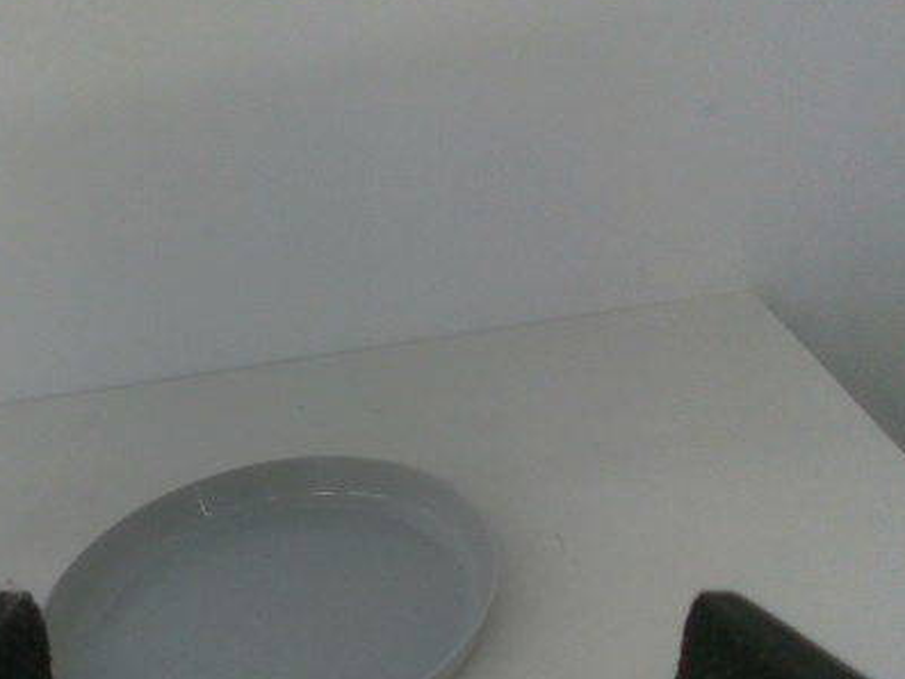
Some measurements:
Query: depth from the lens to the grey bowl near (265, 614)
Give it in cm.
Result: ~41.8 cm.
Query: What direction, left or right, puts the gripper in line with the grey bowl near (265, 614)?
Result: Left.
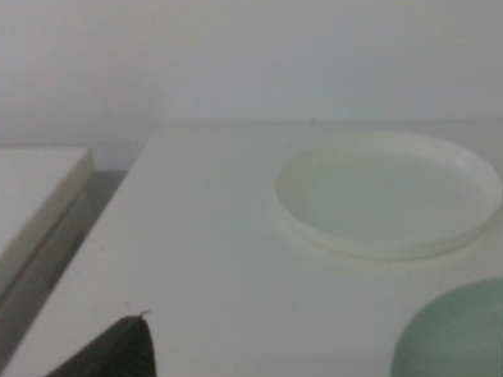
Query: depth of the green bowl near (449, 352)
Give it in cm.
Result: ~34.1 cm.
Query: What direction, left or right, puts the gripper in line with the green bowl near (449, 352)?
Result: Right.
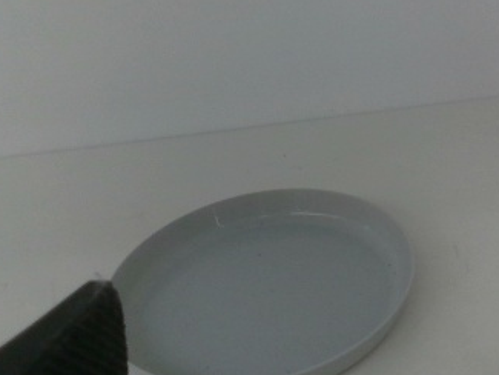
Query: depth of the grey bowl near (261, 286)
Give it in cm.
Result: ~42.6 cm.
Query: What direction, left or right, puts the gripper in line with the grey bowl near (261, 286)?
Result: Left.
